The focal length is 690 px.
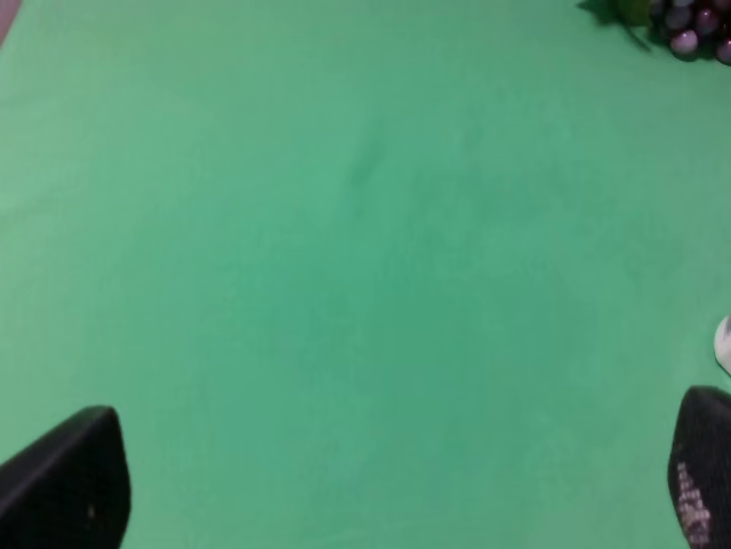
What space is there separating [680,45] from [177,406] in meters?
0.437

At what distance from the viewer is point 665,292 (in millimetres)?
404

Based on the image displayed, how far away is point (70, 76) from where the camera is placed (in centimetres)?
48.0

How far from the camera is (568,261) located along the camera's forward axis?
0.413 m

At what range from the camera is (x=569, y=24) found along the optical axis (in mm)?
535

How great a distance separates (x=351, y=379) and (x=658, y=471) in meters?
0.159

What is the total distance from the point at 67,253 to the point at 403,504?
235 millimetres

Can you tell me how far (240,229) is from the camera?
417 mm

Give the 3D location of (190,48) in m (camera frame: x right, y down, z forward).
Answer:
(-0.124, -0.159, 0.500)

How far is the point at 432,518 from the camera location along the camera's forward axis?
1.082ft

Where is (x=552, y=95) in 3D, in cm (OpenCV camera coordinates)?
(13.2, -12.3, 49.0)

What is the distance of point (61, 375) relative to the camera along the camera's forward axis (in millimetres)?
361

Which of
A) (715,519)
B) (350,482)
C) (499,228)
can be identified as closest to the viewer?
(715,519)

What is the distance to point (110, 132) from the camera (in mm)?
454

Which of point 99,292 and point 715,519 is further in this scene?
point 99,292

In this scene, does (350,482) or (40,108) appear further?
(40,108)

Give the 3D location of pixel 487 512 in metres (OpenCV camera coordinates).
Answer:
(0.058, 0.115, 0.332)

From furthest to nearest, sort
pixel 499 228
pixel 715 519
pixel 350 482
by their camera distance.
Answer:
pixel 499 228 → pixel 350 482 → pixel 715 519

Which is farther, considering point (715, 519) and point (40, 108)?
point (40, 108)

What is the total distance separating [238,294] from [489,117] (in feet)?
0.700

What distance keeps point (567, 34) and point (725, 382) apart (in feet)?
0.935

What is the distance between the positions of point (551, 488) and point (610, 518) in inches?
1.16

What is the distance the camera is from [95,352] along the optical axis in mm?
369
